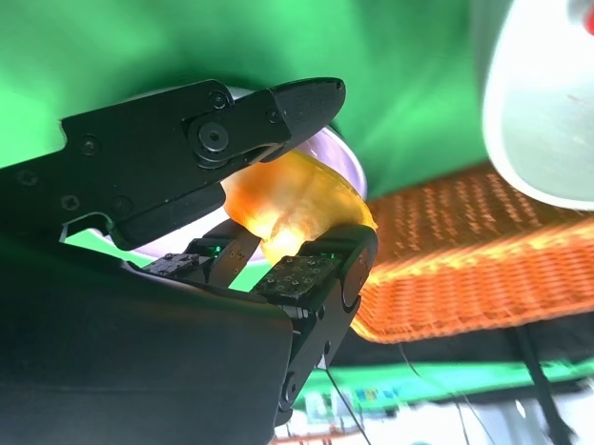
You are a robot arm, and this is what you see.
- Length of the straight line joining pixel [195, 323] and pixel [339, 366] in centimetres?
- About 84.0 centimetres
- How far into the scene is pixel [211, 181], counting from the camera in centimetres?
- About 8.3 centimetres
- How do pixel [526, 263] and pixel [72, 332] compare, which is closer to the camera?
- Pixel [72, 332]
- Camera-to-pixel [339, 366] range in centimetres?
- About 83.5 centimetres
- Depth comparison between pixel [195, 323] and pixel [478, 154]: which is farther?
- Pixel [478, 154]
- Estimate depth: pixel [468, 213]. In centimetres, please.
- About 23.2 centimetres
